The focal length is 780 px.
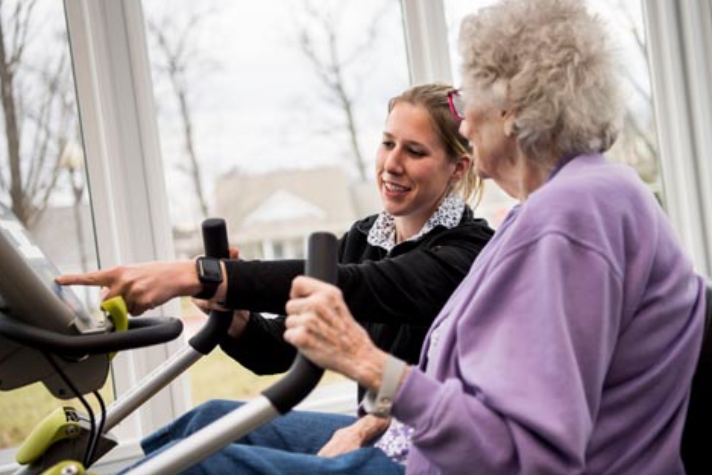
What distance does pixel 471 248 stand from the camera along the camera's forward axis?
181cm

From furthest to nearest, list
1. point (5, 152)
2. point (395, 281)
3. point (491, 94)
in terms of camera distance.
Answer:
point (5, 152)
point (395, 281)
point (491, 94)

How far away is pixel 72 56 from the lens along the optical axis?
2.43 metres

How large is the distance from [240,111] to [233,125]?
2.2 inches

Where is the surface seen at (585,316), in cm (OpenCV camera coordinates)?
(33, 11, 112)

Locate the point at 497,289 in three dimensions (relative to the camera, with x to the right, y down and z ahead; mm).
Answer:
(214, 78, 1179)

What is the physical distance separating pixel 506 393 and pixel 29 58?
1911 mm

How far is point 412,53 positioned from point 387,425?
1.57 metres

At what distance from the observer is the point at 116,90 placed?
2453mm

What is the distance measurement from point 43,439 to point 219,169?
4.34ft

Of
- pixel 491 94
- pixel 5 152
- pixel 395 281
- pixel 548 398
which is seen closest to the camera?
pixel 548 398

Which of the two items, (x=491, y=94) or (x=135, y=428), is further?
(x=135, y=428)

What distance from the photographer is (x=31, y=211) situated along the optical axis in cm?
238

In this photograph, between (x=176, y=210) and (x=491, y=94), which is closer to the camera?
(x=491, y=94)

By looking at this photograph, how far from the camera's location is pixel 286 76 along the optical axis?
2707mm

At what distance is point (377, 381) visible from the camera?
3.67ft

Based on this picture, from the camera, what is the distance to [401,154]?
193 cm

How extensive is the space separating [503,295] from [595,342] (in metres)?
0.15

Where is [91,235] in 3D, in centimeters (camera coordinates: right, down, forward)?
(-82, 0, 246)

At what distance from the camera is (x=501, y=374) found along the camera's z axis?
1123 millimetres

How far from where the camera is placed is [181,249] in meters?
2.55

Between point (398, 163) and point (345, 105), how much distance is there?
0.89 m

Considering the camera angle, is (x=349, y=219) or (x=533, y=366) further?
(x=349, y=219)
